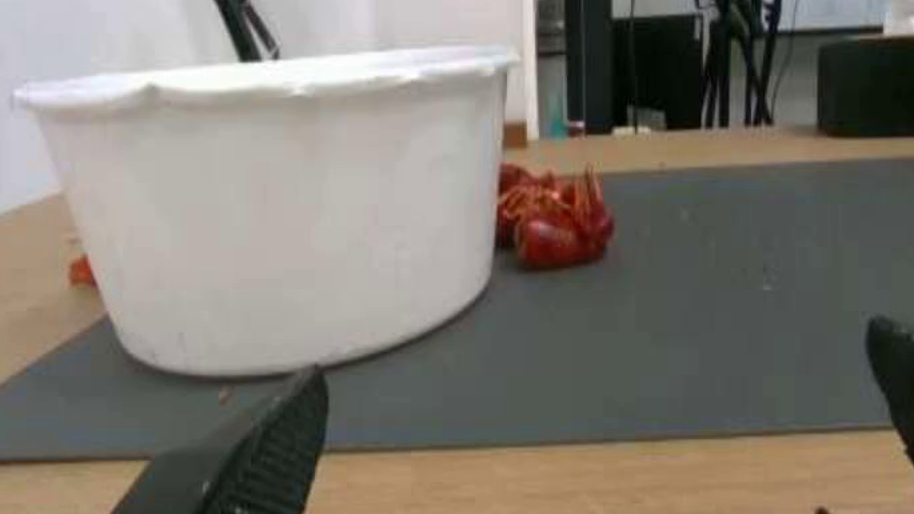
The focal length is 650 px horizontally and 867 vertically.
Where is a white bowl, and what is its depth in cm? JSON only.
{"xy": [283, 215], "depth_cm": 24.3}
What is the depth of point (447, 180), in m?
0.278
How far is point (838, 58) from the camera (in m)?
0.682
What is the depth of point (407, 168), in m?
0.260
